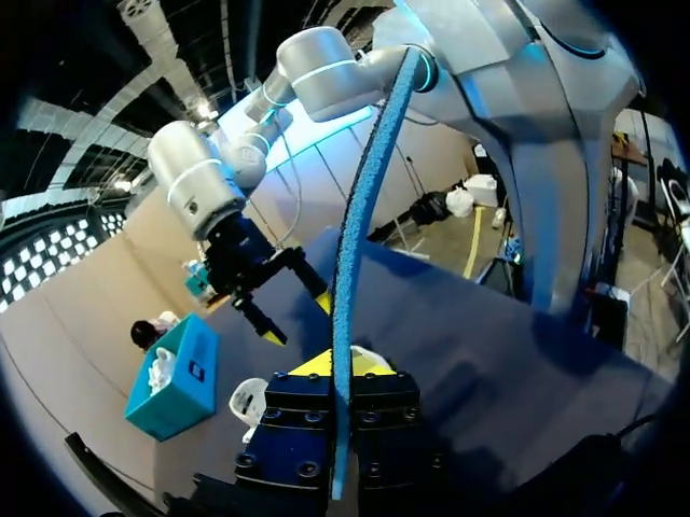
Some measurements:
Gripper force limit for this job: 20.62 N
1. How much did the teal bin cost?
Can't tell from the photo
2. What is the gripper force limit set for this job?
The gripper force limit is 20.62 N.
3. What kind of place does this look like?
An indoor workshop or warehouse
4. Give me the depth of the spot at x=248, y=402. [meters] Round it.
Depth: 0.2 m.
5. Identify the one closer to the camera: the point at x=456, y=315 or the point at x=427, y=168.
The point at x=456, y=315 is the nearer one.
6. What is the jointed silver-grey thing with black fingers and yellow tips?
A robot arm with a gripper
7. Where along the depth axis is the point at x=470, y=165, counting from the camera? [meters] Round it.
It's 2.4 m away.
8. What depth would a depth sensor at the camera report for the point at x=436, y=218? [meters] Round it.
2.2 m from the camera.
